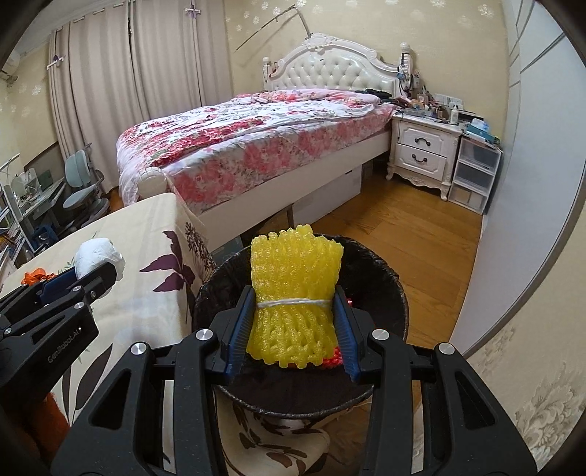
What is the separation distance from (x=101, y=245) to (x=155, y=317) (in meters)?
0.093

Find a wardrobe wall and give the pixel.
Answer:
(530,182)

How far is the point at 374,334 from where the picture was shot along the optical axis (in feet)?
0.239

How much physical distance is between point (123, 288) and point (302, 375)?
0.260 meters

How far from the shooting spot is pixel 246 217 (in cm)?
90.5

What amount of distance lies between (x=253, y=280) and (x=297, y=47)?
110.31 inches

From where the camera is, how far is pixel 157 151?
2.110 feet

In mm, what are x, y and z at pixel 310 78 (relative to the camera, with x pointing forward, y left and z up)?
(2011, -181, 1702)

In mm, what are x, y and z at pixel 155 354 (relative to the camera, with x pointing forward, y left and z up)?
(64, 51, -44)

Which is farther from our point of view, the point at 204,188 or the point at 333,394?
the point at 204,188

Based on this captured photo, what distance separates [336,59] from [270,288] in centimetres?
242.2

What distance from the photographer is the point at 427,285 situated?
898 mm

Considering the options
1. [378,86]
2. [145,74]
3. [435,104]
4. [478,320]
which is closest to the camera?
[478,320]

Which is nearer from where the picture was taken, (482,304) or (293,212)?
(482,304)

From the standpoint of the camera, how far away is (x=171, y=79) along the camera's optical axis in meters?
2.032

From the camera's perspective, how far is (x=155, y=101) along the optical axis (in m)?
2.043

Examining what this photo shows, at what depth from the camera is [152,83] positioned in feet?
6.183

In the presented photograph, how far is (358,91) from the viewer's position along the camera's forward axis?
5.060 feet
